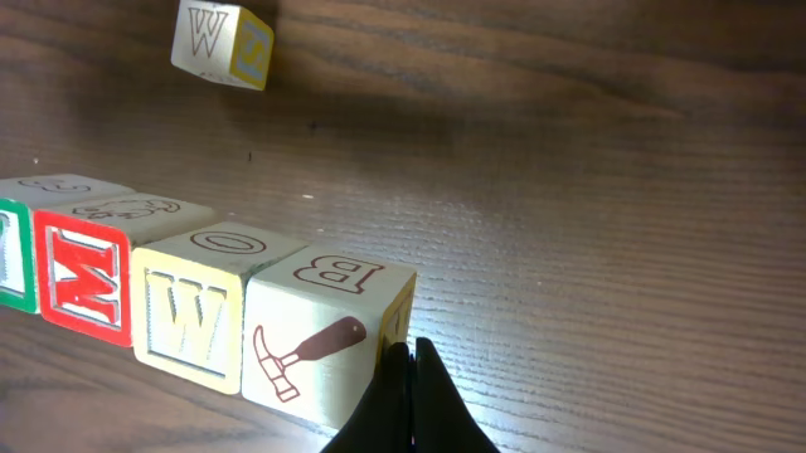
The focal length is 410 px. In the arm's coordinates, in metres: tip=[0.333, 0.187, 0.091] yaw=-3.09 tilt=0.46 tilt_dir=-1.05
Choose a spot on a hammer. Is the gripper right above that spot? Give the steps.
Hammer: at (343, 334)
Where the gripper would land: (446, 295)
Gap right in the picture ≈ -0.007 m
Gap up in the picture ≈ 0.013 m (measured parallel to the ground, though from here the point appears below the landing spot)
Picture right, in the arm's axes = (cos(yaw), sin(yaw)) = (cos(-3.09), sin(-3.09)) = (-0.999, -0.052)
Picture up, in the arm's axes = (-sin(yaw), cos(yaw)) = (0.052, -0.999)
Move = gap right · picture right + gap up · picture up = -0.007 · (-0.999, -0.052) + 0.013 · (0.052, -0.999) = (0.008, -0.013) m
New position = tip + move = (0.333, 0.187) + (0.008, -0.013) = (0.341, 0.174) m
Length of the move = √(0.008² + (-0.013)²) = 0.015 m
Lined up (within 0.02 m)? 0.015 < 0.02, so yes
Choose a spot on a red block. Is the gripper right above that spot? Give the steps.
Red block: at (82, 247)
Where the gripper would land: (446, 295)
Gap right in the picture ≈ -0.076 m
Gap up in the picture ≈ 0.029 m
Picture right, in the arm's axes = (cos(yaw), sin(yaw)) = (cos(-3.09), sin(-3.09)) = (-0.999, -0.052)
Picture up, in the arm's axes = (-sin(yaw), cos(yaw)) = (0.052, -0.999)
Move = gap right · picture right + gap up · picture up = -0.076 · (-0.999, -0.052) + 0.029 · (0.052, -0.999) = (0.077, -0.025) m
New position = tip + move = (0.333, 0.187) + (0.077, -0.025) = (0.410, 0.162) m
Length of the move = √(0.077² + (-0.025)²) = 0.081 m
Lined up (within 0.02 m)? 0.081 ≥ 0.02, so no
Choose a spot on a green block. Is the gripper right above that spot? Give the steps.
Green block: at (20, 259)
Where the gripper would land: (446, 295)
Gap right in the picture ≈ -0.101 m
Gap up in the picture ≈ 0.024 m
Picture right, in the arm's axes = (cos(yaw), sin(yaw)) = (cos(-3.09), sin(-3.09)) = (-0.999, -0.052)
Picture up, in the arm's axes = (-sin(yaw), cos(yaw)) = (0.052, -0.999)
Move = gap right · picture right + gap up · picture up = -0.101 · (-0.999, -0.052) + 0.024 · (0.052, -0.999) = (0.102, -0.019) m
New position = tip + move = (0.333, 0.187) + (0.102, -0.019) = (0.435, 0.168) m
Length of the move = √(0.102² + (-0.019)²) = 0.104 m
Lined up (within 0.02 m)? 0.104 ≥ 0.02, so no
